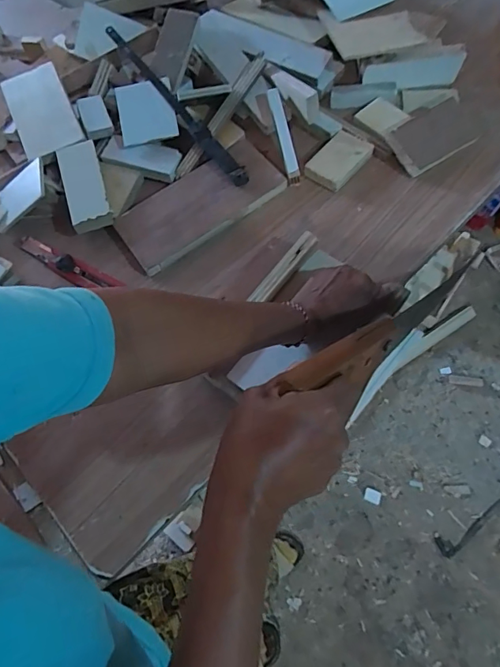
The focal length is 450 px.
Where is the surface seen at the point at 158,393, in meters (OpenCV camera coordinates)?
(-0.101, 0.065, 0.489)

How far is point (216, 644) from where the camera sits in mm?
220

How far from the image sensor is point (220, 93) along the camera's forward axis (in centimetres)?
58.7

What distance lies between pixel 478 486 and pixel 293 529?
476 millimetres

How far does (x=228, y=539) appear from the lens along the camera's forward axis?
0.796 feet

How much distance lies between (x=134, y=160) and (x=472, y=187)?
1.416 ft

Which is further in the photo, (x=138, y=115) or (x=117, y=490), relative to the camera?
(x=138, y=115)

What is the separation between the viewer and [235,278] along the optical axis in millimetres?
546

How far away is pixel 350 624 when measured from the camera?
1036 mm

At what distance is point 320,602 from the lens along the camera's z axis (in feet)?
3.474

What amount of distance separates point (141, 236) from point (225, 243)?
10.4cm

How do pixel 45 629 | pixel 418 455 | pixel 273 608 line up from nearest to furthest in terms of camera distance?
1. pixel 45 629
2. pixel 273 608
3. pixel 418 455

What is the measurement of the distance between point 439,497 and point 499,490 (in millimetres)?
146

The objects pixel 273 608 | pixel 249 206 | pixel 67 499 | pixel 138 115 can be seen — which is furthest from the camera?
pixel 273 608

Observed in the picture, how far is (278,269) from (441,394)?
911 mm

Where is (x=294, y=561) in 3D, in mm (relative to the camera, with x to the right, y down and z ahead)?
(101, 531, 1075)

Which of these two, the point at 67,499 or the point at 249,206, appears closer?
the point at 67,499

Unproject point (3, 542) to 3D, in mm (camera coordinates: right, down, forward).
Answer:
(-112, 95, 202)

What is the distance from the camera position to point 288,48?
2.076ft

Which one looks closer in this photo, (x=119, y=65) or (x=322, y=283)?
(x=322, y=283)

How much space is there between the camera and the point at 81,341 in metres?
0.245

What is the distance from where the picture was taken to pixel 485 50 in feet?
2.147

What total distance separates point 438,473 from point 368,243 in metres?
0.851
